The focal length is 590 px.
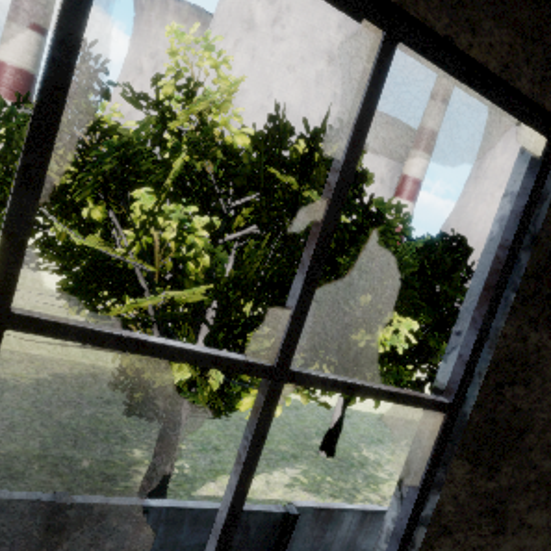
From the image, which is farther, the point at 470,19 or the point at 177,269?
the point at 177,269

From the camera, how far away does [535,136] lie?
2550mm

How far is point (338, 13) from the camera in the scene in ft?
241

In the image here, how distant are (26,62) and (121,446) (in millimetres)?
62225

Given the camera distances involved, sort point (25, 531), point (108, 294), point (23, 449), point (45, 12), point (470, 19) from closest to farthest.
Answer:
point (470, 19)
point (25, 531)
point (108, 294)
point (23, 449)
point (45, 12)

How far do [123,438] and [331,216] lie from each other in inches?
695

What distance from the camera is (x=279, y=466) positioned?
770 inches

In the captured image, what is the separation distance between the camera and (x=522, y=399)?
2.66 metres

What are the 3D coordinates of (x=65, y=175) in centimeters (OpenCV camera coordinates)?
(-354, -167, 1140)

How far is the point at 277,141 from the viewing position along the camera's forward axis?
12.7 meters

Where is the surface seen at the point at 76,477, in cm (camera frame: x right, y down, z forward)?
(-481, 507, 1516)

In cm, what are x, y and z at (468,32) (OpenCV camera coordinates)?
(70, -86, 217)

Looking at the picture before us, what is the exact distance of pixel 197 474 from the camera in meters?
17.3

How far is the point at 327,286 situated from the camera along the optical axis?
11.5 m

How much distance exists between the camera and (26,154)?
5.86ft

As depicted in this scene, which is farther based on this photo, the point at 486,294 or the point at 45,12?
the point at 45,12

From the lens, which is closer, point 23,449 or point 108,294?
point 108,294

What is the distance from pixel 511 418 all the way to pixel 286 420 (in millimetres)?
23157

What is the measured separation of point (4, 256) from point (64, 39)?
23.8 inches

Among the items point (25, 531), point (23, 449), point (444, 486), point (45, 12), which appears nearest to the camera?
point (444, 486)

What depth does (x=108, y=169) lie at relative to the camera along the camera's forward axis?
10821 millimetres

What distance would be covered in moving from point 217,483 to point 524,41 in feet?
54.0

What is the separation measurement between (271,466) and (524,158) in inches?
713
